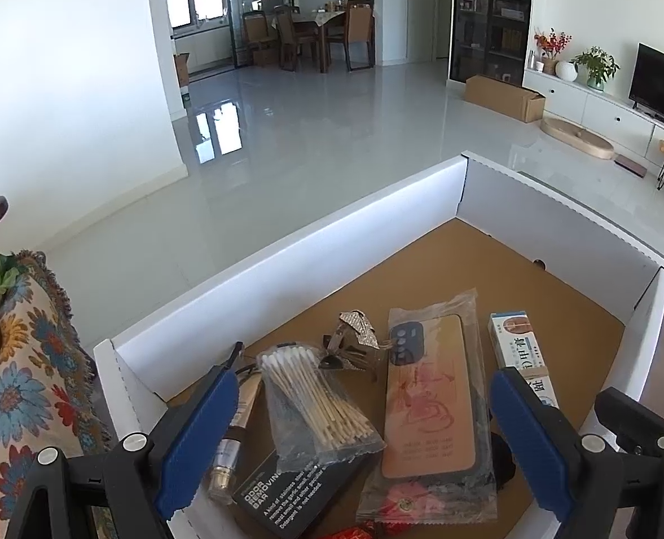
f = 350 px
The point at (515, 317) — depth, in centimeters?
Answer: about 30.6 cm
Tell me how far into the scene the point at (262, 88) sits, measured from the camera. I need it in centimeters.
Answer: about 314.5 cm
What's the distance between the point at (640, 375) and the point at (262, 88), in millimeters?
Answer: about 3657 mm
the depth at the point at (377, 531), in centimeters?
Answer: about 19.0 cm
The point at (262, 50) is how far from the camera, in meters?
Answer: about 4.017 m
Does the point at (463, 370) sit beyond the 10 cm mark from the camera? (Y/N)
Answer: Y
